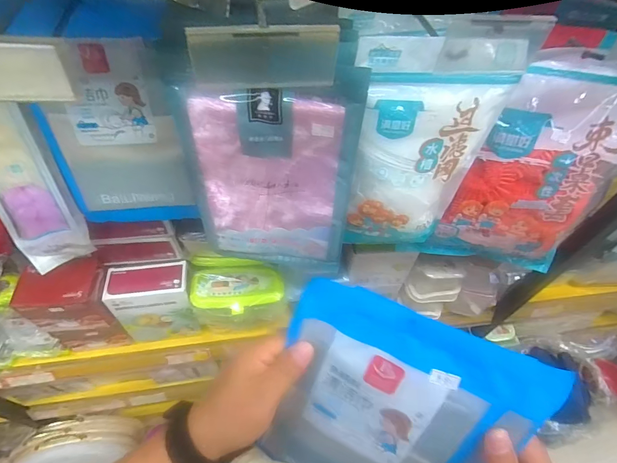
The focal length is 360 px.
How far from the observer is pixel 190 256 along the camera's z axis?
2.261ft

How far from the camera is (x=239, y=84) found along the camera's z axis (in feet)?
0.859

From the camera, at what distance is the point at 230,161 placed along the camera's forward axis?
38.9cm

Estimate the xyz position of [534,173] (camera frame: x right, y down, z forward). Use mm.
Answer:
(272, -70, 430)

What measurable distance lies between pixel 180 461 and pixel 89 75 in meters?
0.407

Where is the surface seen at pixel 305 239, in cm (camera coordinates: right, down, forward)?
(-0.4, 1.1, 48.0)

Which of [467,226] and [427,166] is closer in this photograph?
[427,166]

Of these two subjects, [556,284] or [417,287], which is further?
[556,284]

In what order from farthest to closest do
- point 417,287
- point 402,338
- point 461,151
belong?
point 417,287
point 461,151
point 402,338

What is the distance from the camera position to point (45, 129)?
43.4 cm

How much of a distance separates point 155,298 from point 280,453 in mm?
382

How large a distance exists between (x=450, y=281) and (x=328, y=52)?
1.939ft

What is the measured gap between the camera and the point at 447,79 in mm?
337

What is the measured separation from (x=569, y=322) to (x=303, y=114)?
1.165m

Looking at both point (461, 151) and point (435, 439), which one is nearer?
point (435, 439)

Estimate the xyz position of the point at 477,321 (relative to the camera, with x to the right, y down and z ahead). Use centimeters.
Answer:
(41.5, 22.2, 87.5)

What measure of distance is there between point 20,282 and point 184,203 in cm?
32.6

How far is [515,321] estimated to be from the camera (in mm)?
1010

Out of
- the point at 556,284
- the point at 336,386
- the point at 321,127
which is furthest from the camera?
the point at 556,284

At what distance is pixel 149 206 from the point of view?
1.739 ft

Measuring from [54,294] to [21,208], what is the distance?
0.201 meters

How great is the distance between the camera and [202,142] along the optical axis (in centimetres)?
36.9

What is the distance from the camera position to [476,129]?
14.86 inches
